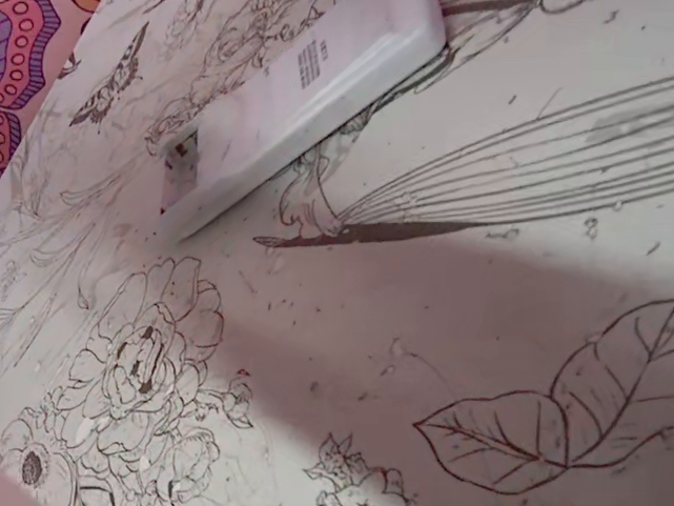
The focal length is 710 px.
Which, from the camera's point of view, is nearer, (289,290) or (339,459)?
(339,459)

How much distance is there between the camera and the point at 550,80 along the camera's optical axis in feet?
0.837

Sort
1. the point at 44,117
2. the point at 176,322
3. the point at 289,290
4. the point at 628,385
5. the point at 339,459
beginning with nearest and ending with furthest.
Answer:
1. the point at 628,385
2. the point at 339,459
3. the point at 289,290
4. the point at 176,322
5. the point at 44,117

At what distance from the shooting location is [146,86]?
1.513 ft

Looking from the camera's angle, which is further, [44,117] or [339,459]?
[44,117]

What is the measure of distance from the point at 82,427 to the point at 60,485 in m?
0.028

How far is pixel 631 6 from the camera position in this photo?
251 millimetres

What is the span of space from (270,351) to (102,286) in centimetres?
14.6

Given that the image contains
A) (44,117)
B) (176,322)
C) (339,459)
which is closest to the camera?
(339,459)

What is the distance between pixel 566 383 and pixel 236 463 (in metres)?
0.106

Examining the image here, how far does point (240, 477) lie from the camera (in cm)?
24.3

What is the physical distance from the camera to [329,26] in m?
0.321

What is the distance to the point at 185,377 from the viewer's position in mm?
290

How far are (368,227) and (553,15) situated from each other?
0.081m

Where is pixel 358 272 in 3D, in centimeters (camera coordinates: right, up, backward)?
(0.4, -0.7, -26.2)

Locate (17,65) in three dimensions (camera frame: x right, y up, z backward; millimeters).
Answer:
(-303, 173, -648)

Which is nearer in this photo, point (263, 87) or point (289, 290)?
point (289, 290)

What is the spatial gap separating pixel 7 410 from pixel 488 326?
0.276m

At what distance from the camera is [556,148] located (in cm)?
24.0

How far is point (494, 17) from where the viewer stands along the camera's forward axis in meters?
0.286

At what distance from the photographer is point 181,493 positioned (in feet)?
0.838

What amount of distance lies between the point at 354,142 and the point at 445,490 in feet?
0.464

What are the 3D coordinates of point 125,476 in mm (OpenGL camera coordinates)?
(-85, -86, -279)
